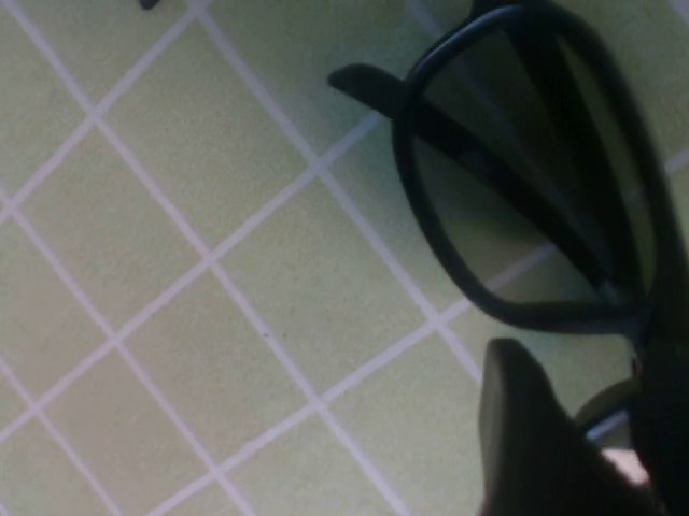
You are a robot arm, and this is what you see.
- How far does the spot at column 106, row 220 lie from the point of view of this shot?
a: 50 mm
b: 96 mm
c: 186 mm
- c
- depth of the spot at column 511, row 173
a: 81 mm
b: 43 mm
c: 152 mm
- c
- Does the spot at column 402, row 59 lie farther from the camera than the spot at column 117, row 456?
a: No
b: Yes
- a
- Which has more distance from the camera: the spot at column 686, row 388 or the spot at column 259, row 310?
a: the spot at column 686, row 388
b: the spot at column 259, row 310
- b
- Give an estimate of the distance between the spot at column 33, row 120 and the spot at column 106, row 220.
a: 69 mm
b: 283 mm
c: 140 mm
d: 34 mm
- d
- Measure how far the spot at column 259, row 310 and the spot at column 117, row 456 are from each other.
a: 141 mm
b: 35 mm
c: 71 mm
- c
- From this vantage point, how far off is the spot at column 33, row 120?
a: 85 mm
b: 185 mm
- b
